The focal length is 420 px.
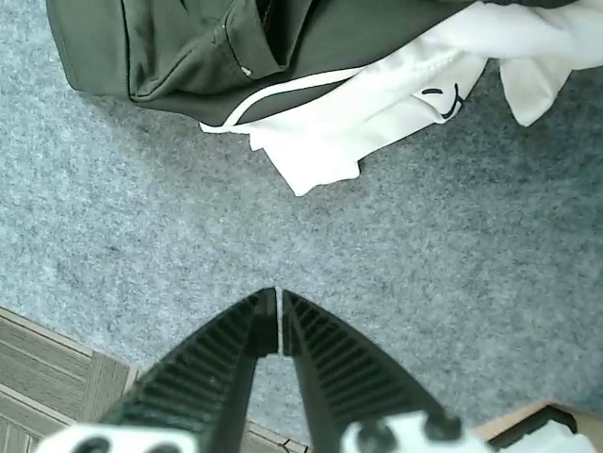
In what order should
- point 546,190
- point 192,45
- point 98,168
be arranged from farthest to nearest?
point 98,168, point 546,190, point 192,45

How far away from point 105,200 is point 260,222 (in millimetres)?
107

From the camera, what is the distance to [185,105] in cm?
21.0

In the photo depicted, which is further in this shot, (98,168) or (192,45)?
(98,168)

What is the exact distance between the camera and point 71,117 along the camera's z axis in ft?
0.900

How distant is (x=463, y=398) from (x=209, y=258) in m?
0.172

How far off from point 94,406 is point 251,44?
4.146 feet

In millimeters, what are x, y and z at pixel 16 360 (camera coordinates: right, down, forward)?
(-801, 374, 1202)

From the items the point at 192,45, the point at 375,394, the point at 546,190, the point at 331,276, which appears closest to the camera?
the point at 375,394

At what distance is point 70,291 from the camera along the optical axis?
0.296 meters

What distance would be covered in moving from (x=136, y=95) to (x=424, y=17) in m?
0.132

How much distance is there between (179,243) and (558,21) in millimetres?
227

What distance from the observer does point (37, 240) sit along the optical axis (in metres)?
0.296

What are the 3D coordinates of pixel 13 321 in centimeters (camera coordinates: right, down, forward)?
(-79.6, 26.1, 118.5)

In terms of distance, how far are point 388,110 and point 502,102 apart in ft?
0.191

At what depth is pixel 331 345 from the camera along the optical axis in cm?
10.7

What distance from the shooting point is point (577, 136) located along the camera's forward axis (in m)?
0.211

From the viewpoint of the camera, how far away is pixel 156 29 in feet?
0.660

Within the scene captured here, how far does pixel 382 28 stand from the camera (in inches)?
7.01

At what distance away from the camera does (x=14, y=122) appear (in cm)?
28.5

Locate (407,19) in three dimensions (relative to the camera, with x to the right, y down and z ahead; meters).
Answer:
(0.044, -0.085, 0.174)

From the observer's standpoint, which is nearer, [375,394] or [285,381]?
[375,394]
